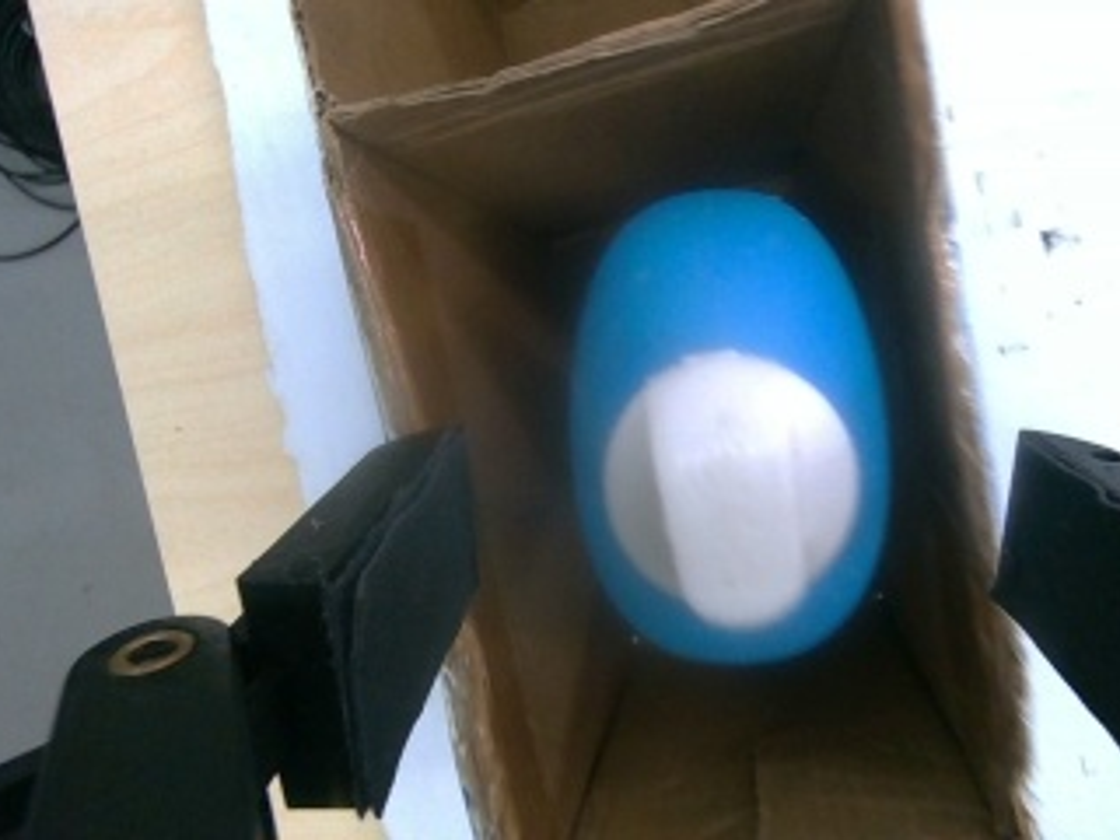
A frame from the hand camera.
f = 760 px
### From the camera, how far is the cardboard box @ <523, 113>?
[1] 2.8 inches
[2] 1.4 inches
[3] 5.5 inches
3

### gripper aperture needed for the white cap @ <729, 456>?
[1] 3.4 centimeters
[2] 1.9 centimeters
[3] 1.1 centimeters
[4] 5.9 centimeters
1

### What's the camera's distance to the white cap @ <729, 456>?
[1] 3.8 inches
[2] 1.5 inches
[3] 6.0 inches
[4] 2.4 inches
1

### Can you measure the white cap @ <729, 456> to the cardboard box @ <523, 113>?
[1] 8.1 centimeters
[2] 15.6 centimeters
1

